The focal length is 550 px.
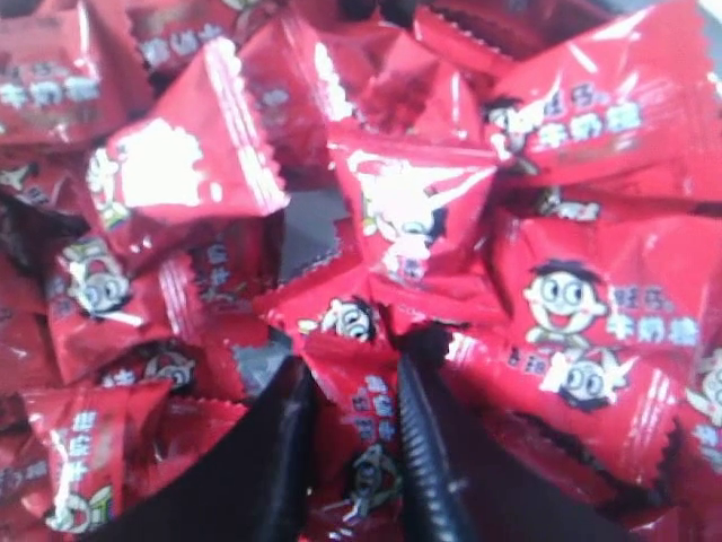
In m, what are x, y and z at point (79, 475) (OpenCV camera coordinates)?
(-0.056, 0.046, 0.112)

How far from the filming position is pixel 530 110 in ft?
0.283

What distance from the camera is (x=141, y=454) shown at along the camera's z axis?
12.0cm

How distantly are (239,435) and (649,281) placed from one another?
2.64 inches

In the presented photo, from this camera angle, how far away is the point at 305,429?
0.093 m

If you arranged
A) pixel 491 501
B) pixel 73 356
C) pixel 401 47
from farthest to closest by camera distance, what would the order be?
pixel 73 356, pixel 401 47, pixel 491 501

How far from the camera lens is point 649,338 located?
87mm

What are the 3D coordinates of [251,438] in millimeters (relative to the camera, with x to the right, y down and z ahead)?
(-16, 28, 83)

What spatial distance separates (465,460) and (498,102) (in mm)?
54

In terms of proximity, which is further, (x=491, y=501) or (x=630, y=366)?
(x=630, y=366)

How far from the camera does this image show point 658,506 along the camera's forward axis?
0.357 feet

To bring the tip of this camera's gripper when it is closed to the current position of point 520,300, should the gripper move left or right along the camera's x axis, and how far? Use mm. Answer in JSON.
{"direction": "right", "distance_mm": 28}

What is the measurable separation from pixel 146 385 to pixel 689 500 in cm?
11.3

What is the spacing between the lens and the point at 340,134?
87 mm

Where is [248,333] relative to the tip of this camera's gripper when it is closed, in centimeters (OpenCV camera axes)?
(-2.5, -1.2, 0.7)

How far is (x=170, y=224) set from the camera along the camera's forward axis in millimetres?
97

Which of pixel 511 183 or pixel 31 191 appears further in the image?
pixel 31 191

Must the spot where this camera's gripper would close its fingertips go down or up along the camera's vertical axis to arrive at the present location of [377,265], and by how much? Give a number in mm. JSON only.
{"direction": "up", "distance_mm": 29}

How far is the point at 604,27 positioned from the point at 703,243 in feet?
0.116

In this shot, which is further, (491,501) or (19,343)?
(19,343)

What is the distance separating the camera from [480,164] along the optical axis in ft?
0.271

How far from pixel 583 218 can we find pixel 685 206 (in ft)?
0.049

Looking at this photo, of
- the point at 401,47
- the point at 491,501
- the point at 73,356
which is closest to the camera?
the point at 491,501

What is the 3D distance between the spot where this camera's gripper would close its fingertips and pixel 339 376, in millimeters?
24

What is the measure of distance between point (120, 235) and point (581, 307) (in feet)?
0.261

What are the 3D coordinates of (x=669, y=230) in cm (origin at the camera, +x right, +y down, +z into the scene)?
(4.8, -0.2, 8.6)

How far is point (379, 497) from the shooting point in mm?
97
